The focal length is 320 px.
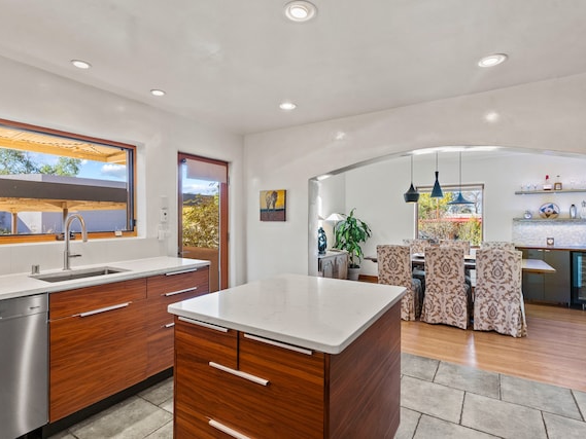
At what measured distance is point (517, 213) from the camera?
18.6ft

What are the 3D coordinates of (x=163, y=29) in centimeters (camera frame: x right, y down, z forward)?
(-77, -112, 190)

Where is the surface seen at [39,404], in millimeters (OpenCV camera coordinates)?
(-1468, 1074, 1856)

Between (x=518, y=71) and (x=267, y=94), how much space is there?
6.55ft

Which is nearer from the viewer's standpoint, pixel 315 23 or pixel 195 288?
pixel 315 23

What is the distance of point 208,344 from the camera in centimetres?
137

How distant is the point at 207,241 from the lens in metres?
3.94

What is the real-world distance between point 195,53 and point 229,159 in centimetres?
199

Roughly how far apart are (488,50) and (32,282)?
3.30 metres

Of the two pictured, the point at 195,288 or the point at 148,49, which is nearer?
the point at 148,49

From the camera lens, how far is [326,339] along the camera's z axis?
110 centimetres

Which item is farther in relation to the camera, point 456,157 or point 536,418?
point 456,157

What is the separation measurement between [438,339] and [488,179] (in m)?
3.68

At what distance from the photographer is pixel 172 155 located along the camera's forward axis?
3.40 m

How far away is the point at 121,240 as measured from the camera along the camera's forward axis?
2926mm

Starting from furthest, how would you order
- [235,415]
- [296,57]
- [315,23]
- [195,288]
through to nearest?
[195,288]
[296,57]
[315,23]
[235,415]

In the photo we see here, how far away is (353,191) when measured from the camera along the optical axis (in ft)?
23.9

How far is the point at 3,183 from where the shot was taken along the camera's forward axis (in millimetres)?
2322

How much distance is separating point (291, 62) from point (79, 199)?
2091mm

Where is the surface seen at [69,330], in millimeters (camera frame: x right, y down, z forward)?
(-1376, 685, 1973)

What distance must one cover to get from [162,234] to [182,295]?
2.63 ft

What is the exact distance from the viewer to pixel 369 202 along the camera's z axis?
7.08 metres

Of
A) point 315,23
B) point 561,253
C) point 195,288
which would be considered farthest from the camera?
point 561,253
